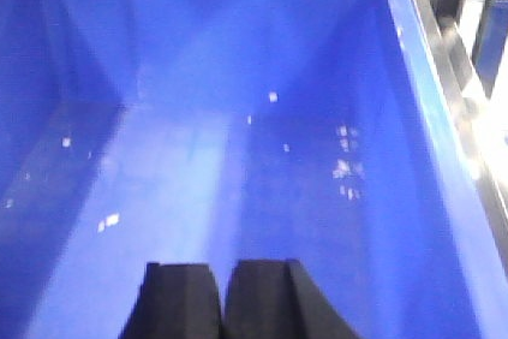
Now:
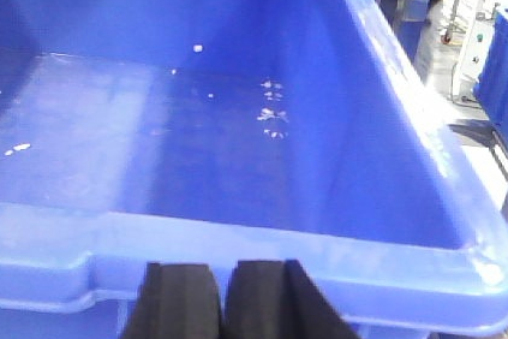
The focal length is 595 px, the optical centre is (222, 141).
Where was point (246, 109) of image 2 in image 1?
[322, 164]
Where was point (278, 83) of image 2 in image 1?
[353, 129]
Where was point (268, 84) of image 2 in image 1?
[344, 130]
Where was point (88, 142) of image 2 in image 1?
[171, 211]
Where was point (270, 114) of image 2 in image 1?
[346, 171]
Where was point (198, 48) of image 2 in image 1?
[273, 98]
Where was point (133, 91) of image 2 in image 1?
[212, 148]
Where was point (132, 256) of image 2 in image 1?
out of view
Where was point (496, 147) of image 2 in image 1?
out of view
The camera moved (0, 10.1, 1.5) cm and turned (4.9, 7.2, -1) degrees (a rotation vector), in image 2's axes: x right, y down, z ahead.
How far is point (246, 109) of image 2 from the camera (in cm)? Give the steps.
Match in image 1: (322, 164)
Lens distortion: small
Corrected for the turn = (322, 164) rotated by (-4.9, -7.2, 1) degrees = (246, 216)
Disparity in y = 216 - 109 = 107 px
Pixels from centre = 216 - 141 = 75 px
Depth = (focal length * move down - pixels from centre * move ahead) / disparity = (595 * 10.1 - 75 * 1.5) / 107 = (6009.5 - 112.5) / 107 = 5897 / 107 = 55.1 cm
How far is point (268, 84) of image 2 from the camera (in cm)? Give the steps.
Match in image 1: (344, 130)
Lens distortion: small
Corrected for the turn = (344, 130) rotated by (-4.9, -7.2, 1) degrees = (268, 182)
Disparity in y = 182 - 84 = 98 px
Pixels from centre = 182 - 141 = 41 px
Depth = (focal length * move down - pixels from centre * move ahead) / disparity = (595 * 10.1 - 41 * 1.5) / 98 = (6009.5 - 61.5) / 98 = 5948 / 98 = 60.7 cm
